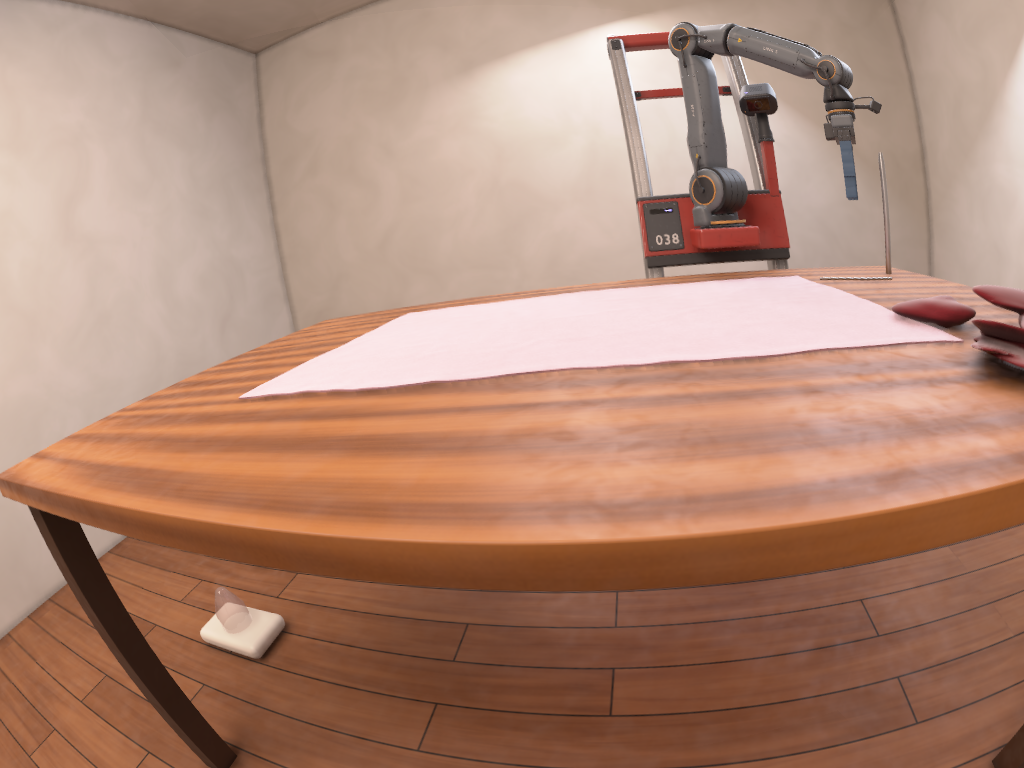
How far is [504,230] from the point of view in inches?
103.04

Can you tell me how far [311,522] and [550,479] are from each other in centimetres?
15.3

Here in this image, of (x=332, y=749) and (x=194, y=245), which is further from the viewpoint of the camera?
(x=194, y=245)

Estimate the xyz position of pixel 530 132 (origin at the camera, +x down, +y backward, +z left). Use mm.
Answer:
(-1383, -2409, -102)

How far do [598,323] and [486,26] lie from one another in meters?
2.486

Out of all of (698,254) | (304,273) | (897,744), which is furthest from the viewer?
(304,273)

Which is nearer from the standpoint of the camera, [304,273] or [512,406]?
[512,406]

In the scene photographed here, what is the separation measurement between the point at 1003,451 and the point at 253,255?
327.7 cm

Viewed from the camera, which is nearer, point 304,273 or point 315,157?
point 315,157

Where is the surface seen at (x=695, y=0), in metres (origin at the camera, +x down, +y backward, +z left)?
(-2.137, -1.957, -1.023)

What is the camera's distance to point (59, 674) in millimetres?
817

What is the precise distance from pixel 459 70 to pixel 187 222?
1.748 m

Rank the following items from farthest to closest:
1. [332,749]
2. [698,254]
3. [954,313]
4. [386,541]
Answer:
[698,254]
[332,749]
[954,313]
[386,541]

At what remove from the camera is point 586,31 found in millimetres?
2151

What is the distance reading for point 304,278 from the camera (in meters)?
2.955

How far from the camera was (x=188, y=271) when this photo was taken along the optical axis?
7.061 ft

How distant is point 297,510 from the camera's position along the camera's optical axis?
29.4 centimetres

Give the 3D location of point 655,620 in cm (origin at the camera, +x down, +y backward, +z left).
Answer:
(56.6, -102.7, -34.4)

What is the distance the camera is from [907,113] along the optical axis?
185.7 cm

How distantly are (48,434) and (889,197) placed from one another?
4.351 meters

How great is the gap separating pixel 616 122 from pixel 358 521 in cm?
260.3

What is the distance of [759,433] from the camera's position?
30.1cm

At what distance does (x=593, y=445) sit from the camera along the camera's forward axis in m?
0.330
